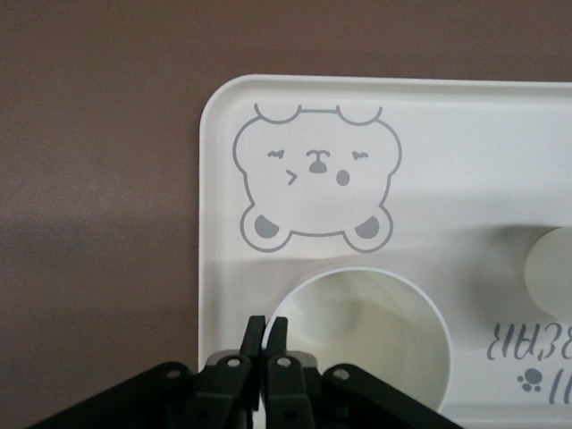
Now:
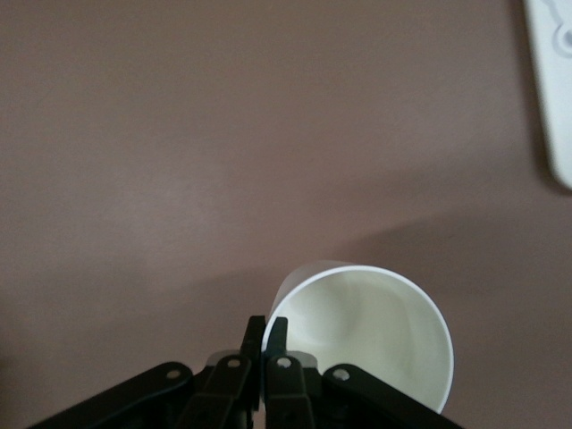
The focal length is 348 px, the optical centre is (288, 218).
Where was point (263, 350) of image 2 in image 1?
on the gripper
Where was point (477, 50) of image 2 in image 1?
[141, 211]
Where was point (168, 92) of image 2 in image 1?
out of view
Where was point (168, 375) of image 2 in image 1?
on the gripper
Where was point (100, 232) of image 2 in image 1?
out of view
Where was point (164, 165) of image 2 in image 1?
out of view
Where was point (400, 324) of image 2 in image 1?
moved
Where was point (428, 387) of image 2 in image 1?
moved
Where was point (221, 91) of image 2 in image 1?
out of view
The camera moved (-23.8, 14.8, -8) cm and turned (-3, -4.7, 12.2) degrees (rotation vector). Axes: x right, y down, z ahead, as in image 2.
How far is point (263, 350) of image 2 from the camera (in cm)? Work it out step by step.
Match in image 1: it moves with the camera, so can't triangulate
Estimated depth ≈ 13.2 cm
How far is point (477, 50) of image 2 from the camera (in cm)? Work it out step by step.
Match in image 1: (141, 211)
Lens distortion: small
Corrected for the turn = (141, 211) rotated by (3, 4.7, -12.2) degrees = (173, 221)
Shift in x = 173 - 477 = -304 px
Pixels from centre = 173 - 288 = -115 px
Depth = (focal length · move right - pixels from centre · move ahead) / shift = (348 · (-23.8) - (-115) · (-8)) / (-304) = (-8282.4 - 920) / (-304) = -9202.4 / (-304) = 30.3 cm
